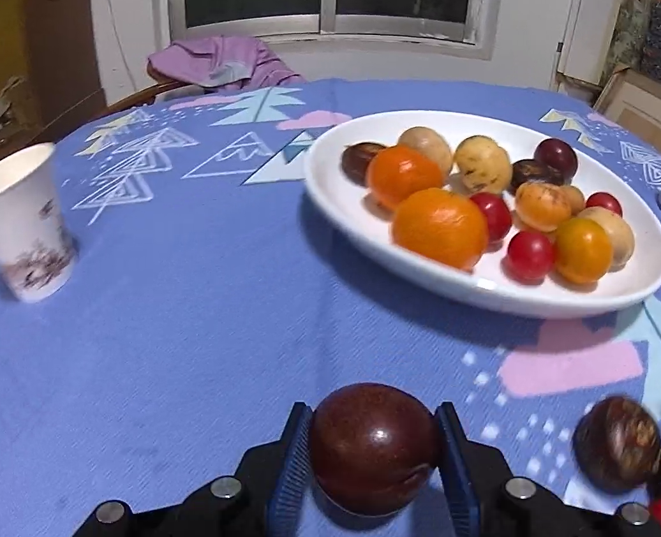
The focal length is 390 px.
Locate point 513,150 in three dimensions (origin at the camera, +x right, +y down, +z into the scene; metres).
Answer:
(0.164, -0.113, 0.321)

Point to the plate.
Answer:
[506, 296]

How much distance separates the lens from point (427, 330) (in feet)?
0.598

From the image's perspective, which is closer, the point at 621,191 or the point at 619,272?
the point at 619,272

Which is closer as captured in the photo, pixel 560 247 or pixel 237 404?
pixel 237 404

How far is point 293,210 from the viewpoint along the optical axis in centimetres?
26.4

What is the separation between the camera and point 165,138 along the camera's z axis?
39.0 centimetres

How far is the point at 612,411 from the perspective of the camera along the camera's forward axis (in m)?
0.118

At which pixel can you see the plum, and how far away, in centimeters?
[375, 449], 9.2 centimeters

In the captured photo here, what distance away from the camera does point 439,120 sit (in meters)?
0.331

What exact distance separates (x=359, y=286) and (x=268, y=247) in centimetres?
6.4

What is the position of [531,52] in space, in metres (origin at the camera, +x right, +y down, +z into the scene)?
(0.726, -0.853, 1.188)

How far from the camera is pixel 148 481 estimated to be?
0.125 m

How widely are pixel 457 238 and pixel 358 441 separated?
0.109 meters

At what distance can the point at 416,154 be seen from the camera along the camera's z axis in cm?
22.7

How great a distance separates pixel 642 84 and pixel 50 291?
1.672 meters

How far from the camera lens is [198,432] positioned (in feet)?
0.468

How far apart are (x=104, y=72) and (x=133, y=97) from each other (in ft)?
1.253

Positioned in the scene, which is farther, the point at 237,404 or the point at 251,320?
the point at 251,320
